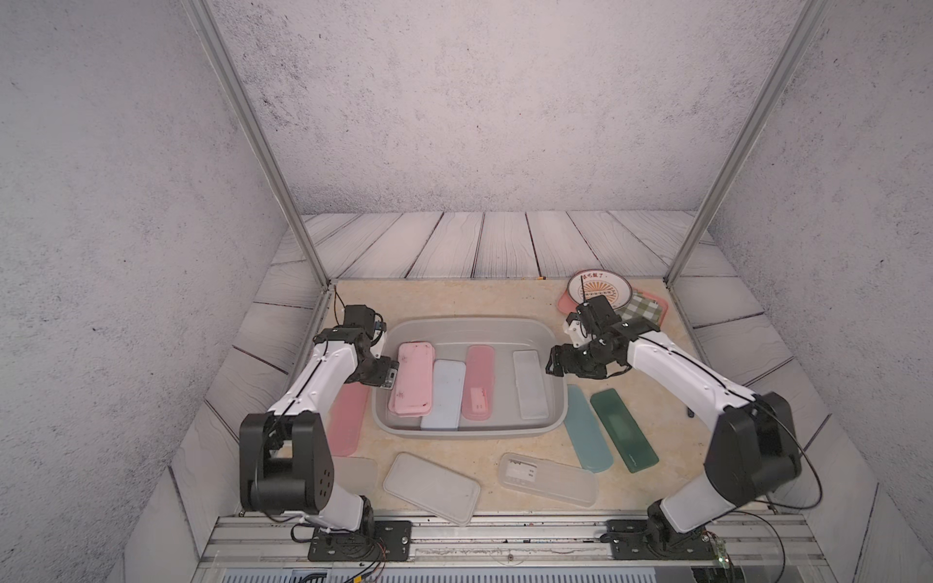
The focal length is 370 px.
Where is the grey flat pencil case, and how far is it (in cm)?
(453, 495), 78.2 cm
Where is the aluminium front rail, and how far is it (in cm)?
(548, 547), 74.1 cm
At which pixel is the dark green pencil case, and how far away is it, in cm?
(638, 455), 83.9 cm
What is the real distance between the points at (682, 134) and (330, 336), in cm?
93.7
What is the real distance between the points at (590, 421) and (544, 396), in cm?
12.4
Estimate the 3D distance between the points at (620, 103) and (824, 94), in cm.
37.5
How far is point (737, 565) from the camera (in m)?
0.718
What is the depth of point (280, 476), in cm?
45.2
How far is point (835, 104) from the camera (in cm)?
68.8
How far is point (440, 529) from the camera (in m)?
0.766
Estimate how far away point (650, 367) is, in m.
0.578
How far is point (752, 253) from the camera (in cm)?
90.6
